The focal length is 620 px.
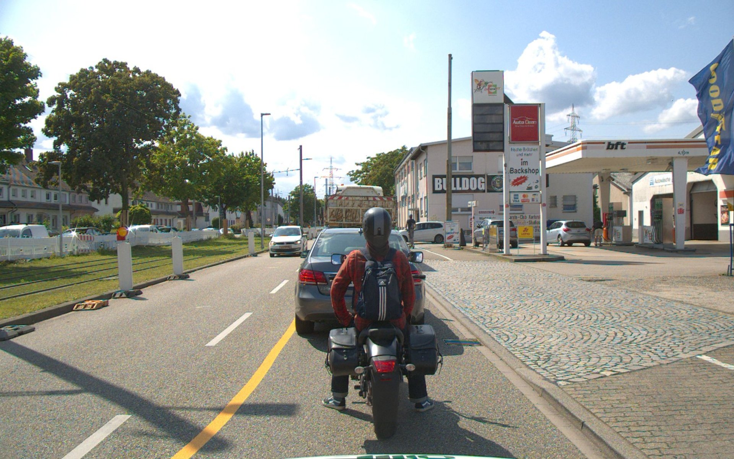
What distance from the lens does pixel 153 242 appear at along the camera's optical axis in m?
45.1

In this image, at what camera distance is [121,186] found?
42.2 m

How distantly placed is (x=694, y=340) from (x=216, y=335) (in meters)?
6.17

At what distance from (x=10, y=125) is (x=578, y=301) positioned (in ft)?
80.4

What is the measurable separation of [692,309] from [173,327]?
8.21 m

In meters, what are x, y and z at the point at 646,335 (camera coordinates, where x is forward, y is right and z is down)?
(7.95, 3.52, 1.35)

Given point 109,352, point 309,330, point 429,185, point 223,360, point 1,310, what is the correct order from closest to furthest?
point 223,360 < point 109,352 < point 309,330 < point 1,310 < point 429,185

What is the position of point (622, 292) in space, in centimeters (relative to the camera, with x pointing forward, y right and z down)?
(1260, 510, 130)

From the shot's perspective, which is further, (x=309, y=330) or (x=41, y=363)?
(x=309, y=330)

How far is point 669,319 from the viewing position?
9178 mm

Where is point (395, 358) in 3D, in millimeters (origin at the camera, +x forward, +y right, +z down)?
(4550, 162, 933)

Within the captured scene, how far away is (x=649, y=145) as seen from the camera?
94.1ft

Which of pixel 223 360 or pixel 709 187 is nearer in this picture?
pixel 223 360

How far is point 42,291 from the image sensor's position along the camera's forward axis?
1570cm

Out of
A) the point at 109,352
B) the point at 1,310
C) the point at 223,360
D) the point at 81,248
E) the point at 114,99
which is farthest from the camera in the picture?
the point at 114,99

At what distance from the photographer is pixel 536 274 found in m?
17.2

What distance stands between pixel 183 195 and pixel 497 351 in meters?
50.9

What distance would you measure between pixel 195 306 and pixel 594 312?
24.0 feet

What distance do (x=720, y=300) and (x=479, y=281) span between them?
5914 mm

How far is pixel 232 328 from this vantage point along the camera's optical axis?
9.22m

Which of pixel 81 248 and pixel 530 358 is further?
pixel 81 248

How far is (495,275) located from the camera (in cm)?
1723

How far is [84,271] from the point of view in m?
22.7
